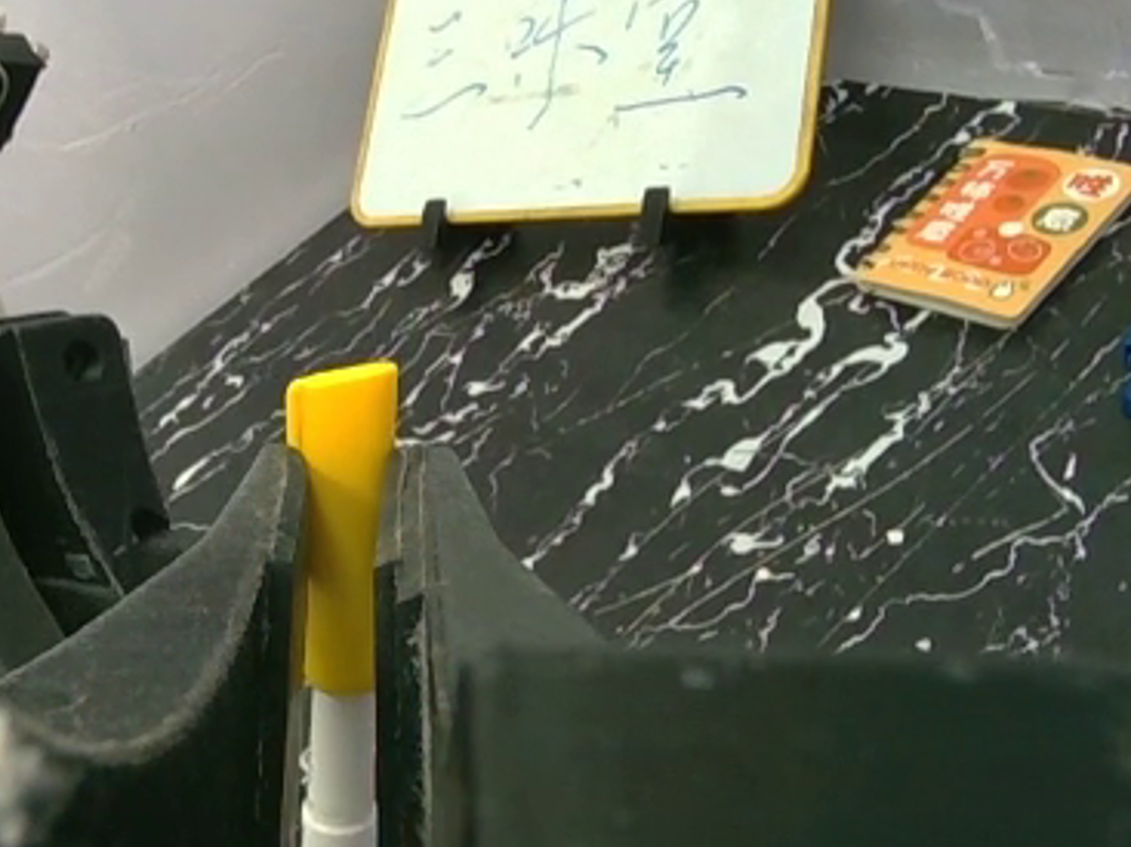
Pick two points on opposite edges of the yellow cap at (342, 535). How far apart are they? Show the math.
Real size ≈ 4.1 cm
Edges: (342, 371), (342, 694)
Size in pixels = 694 − 371 = 323 px
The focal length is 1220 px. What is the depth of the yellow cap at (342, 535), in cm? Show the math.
Distance = focal length × real size ÷ size in pixels = 1220 × 4.1 ÷ 323 = 15.5 cm
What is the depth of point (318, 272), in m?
0.799
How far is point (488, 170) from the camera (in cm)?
70.3
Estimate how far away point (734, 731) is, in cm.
3.2
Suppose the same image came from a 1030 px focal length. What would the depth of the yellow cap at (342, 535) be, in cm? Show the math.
Distance = focal length × real size ÷ size in pixels = 1030 × 4.1 ÷ 323 = 13.1 cm
